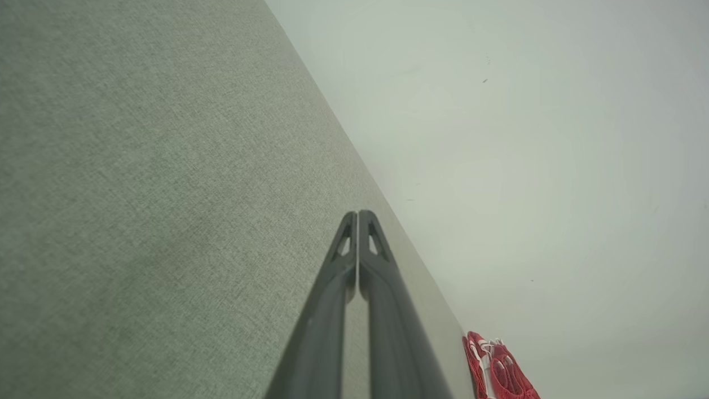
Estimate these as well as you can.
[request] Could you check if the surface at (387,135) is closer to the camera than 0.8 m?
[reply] Yes
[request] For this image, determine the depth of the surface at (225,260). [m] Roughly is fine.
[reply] 0.17
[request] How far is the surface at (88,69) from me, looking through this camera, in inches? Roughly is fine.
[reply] 6
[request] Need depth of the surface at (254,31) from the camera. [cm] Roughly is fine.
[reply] 34
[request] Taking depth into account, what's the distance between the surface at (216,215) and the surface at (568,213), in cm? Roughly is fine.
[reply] 76
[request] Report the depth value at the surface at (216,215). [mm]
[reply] 176
